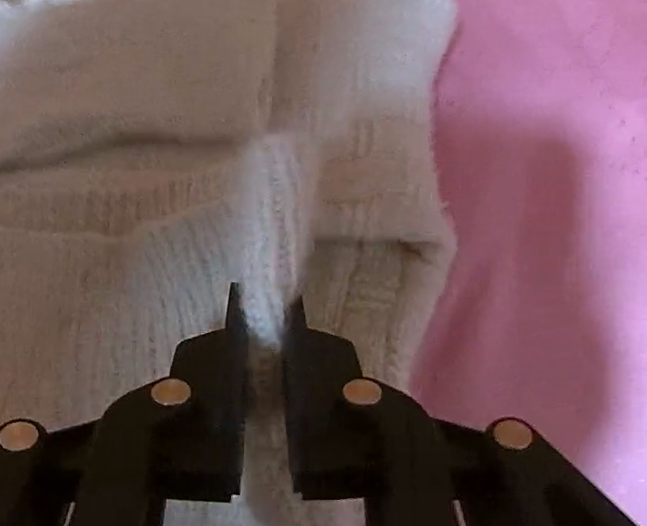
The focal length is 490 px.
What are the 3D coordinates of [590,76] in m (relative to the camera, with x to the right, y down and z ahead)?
(0.179, -0.111, 0.271)

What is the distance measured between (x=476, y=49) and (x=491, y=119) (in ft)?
0.201

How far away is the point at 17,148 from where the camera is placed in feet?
0.601

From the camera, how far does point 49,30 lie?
216mm

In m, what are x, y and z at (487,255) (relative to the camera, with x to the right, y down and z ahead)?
(0.074, -0.001, 0.214)

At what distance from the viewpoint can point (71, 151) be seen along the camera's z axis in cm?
18.7

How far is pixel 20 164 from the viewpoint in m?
0.184

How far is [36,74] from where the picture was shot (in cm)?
20.4

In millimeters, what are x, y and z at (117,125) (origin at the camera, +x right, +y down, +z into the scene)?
(-87, -57, 190)

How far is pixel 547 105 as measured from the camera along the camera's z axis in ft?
0.845

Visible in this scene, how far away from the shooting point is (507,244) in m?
0.218

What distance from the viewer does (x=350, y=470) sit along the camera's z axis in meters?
0.072

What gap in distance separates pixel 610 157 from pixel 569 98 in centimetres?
4.7

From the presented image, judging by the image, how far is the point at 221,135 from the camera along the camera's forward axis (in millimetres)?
190

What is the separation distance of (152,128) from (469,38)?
210mm
